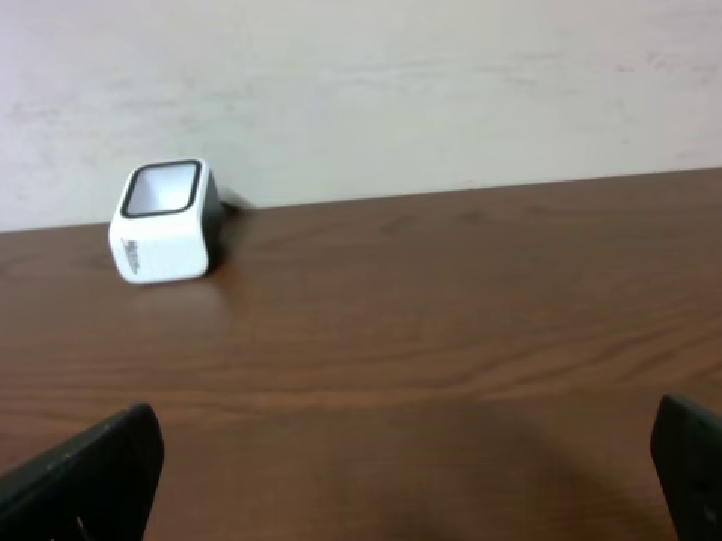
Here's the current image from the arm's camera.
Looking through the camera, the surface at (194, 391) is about 358 mm away.
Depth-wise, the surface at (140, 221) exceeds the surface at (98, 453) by 395 mm.
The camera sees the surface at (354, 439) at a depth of 300 mm.
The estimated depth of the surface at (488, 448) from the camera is 280 mm.
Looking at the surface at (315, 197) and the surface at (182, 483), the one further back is the surface at (315, 197).
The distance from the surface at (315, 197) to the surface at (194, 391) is 326 mm.
